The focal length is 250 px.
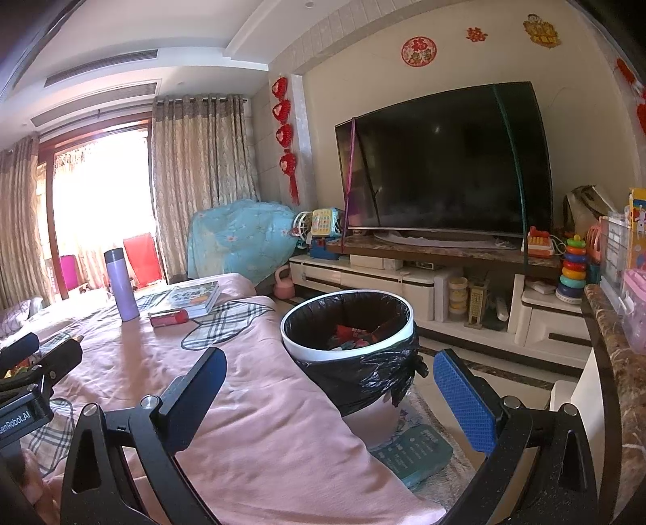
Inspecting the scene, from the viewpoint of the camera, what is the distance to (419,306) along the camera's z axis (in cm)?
110.8

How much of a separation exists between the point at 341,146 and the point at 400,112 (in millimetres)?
454

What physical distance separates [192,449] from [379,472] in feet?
0.564

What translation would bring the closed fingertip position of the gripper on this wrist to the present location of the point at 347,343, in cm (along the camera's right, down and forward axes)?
(3.3, 7.2, 27.6)

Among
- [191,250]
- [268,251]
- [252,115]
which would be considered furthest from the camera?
[252,115]

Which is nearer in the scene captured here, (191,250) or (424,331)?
(424,331)

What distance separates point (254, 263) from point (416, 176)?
123.4cm

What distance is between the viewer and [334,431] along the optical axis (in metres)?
0.196

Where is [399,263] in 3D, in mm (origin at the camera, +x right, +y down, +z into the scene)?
(375, -74, 1252)

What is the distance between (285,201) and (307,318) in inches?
77.20

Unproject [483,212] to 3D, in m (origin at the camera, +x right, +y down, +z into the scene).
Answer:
(0.718, -0.301, 0.953)

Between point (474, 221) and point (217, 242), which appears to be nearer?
point (474, 221)

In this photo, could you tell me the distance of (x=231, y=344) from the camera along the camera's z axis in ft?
1.215

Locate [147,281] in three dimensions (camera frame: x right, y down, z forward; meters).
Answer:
(-2.628, 0.056, 2.952)

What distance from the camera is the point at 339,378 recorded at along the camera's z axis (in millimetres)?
278

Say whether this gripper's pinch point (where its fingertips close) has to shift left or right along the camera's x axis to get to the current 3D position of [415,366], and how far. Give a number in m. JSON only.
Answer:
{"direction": "right", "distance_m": 0.115}

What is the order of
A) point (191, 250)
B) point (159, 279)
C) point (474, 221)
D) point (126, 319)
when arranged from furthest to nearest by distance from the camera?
1. point (159, 279)
2. point (191, 250)
3. point (474, 221)
4. point (126, 319)

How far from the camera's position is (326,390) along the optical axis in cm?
28.2

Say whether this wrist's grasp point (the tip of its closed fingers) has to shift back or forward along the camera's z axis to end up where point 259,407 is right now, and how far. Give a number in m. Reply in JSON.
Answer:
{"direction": "forward", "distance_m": 0.102}

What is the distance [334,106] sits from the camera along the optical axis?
5.116 ft

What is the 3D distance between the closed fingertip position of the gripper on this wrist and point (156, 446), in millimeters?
98

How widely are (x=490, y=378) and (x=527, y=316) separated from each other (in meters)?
0.284

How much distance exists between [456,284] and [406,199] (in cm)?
54.7

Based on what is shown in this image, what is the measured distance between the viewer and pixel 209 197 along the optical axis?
2318mm

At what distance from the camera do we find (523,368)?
0.751 metres

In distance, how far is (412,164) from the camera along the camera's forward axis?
1154 millimetres

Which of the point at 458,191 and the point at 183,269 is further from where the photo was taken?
the point at 183,269
